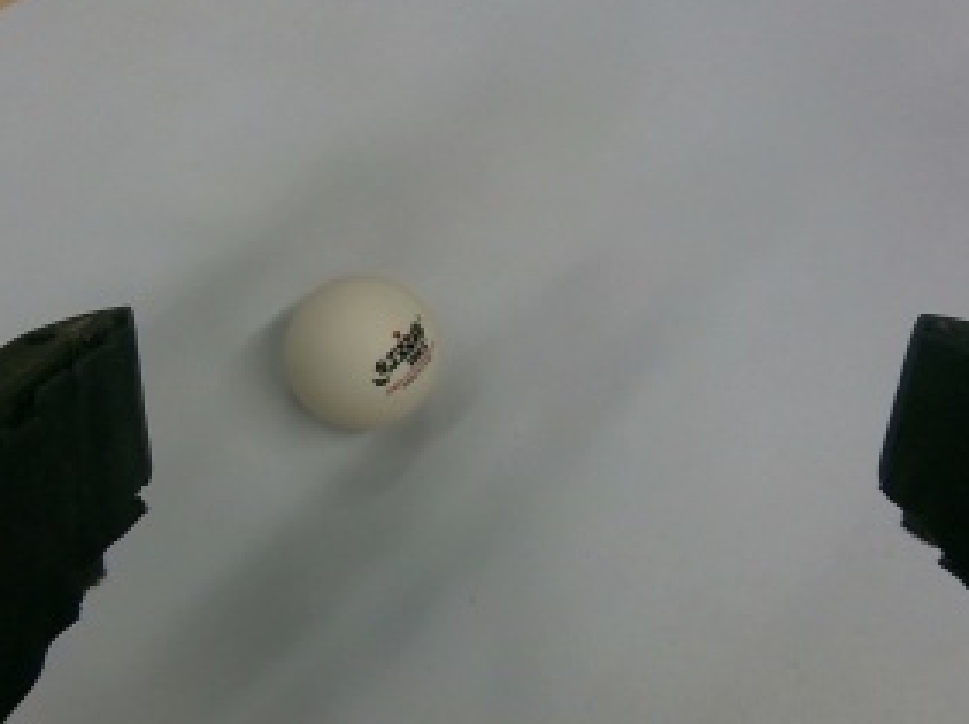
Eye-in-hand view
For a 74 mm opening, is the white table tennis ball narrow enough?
yes
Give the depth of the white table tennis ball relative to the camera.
178 mm
